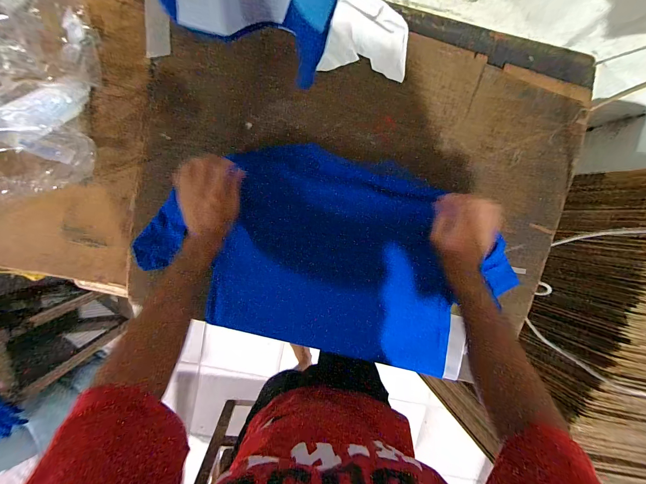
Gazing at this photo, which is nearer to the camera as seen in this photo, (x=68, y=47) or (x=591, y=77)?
(x=68, y=47)

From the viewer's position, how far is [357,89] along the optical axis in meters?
0.502

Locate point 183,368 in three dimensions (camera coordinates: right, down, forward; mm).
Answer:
(-684, 624, 1351)

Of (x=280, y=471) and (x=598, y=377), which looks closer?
(x=280, y=471)

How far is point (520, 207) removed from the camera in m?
0.541

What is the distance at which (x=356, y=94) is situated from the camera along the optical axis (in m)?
0.506

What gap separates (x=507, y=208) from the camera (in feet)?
1.780

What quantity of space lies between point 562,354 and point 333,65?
77.4 centimetres

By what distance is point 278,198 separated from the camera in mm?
539

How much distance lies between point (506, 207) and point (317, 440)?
526 mm

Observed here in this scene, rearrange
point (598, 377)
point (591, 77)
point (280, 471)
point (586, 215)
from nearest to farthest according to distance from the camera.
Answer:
point (280, 471) < point (591, 77) < point (598, 377) < point (586, 215)

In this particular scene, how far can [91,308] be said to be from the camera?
3.985ft

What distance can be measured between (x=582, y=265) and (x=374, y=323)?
472mm

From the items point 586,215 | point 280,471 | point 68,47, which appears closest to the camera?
point 280,471

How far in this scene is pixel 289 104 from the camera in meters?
0.487

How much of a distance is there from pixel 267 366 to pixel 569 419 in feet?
4.370

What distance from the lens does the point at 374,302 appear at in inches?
22.65

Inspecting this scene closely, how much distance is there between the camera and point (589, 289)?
58.5cm

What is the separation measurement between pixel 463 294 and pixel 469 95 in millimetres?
368

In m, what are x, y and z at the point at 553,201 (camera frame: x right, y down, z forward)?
(0.444, -0.079, 0.531)

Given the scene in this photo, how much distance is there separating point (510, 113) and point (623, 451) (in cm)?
74.4

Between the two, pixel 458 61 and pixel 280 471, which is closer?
pixel 280 471

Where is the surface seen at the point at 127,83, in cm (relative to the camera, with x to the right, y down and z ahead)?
(-34.4, -27.8, 48.4)
